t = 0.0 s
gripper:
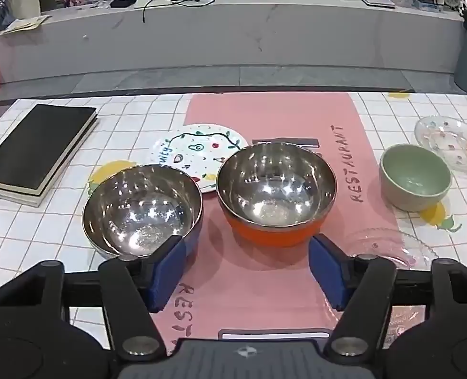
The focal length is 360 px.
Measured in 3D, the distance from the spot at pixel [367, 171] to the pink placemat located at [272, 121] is 0.176 m.
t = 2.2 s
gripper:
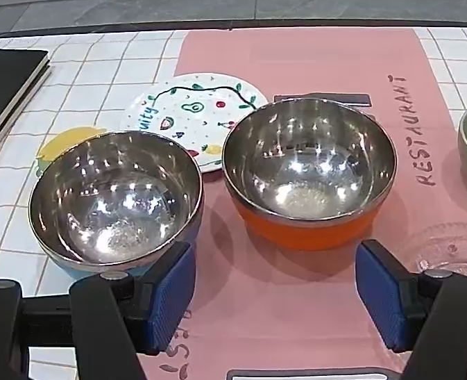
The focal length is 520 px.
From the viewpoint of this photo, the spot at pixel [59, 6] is 1.557 m away.
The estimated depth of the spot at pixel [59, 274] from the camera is 0.390 m.
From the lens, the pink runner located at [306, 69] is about 0.559 m away.
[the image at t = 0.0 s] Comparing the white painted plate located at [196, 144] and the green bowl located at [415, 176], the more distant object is the white painted plate.
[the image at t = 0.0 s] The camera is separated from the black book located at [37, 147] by 0.496 m.
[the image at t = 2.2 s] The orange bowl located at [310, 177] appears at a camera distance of 0.401 m.
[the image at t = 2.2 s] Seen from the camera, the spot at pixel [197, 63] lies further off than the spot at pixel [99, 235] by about 0.201 m.
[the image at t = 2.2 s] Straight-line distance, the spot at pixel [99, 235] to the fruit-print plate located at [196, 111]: 0.185 m.
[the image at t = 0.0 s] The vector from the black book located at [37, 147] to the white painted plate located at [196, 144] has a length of 0.255 m.
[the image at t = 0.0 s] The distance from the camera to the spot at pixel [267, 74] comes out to 1.505 m.
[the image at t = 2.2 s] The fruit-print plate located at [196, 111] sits 0.507 m from the camera.
